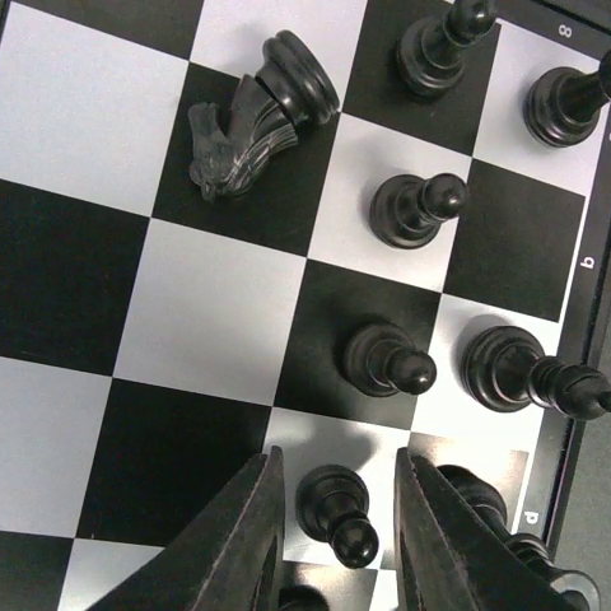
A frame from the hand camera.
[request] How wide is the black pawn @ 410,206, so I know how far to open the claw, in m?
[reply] 0.014 metres
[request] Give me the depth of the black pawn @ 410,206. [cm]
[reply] 9.7 centimetres
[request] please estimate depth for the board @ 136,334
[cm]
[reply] 9.6 centimetres
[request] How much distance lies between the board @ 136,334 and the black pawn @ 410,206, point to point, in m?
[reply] 0.058 metres
